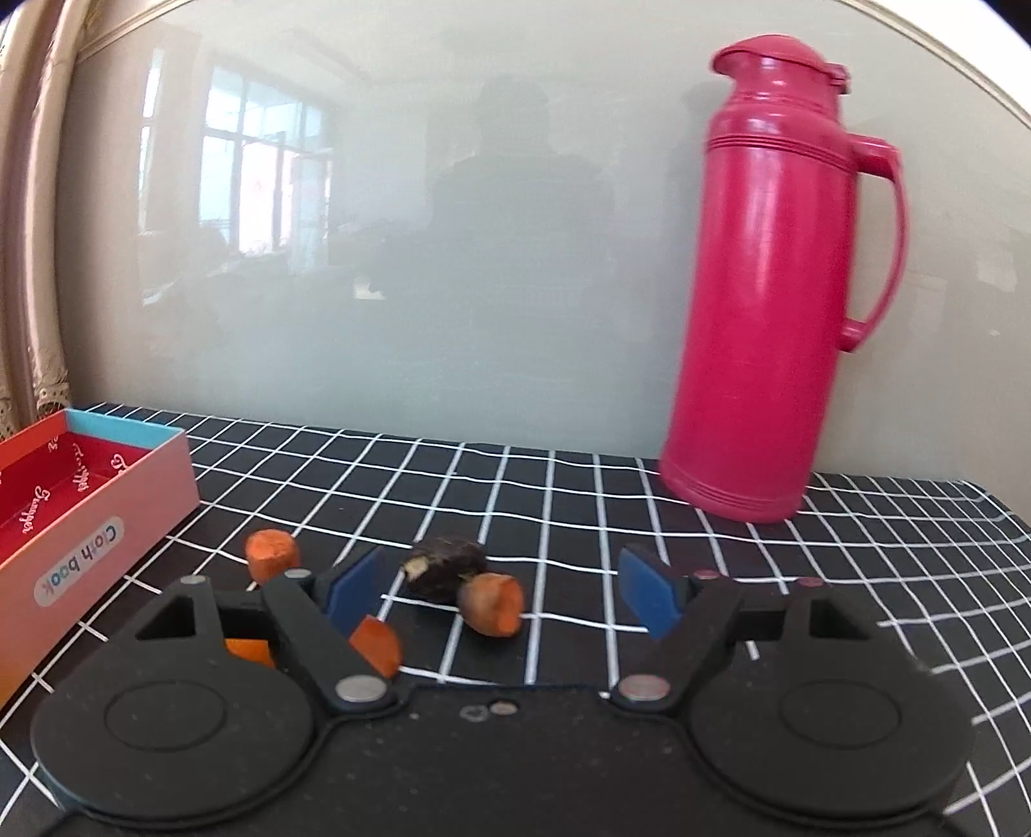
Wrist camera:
Operator: Ignore everything else; how wide is the dark brown wrinkled fruit at [438, 564]?
Robot: 1.4 inches
Operator: What distance separates the dark brown wrinkled fruit at [438, 564] from the camera?
Robot: 8.9 inches
